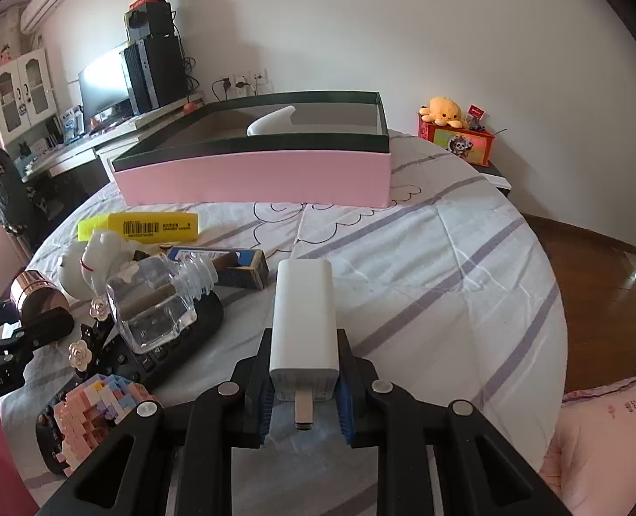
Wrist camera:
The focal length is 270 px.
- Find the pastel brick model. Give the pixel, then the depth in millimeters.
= <97, 413>, 66 millimeters
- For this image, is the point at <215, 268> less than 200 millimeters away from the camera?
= yes
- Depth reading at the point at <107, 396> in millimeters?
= 71
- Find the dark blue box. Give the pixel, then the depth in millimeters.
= <229, 266>, 142 millimeters
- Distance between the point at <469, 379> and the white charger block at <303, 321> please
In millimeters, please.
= 82
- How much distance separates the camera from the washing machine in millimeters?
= no washing machine in this image
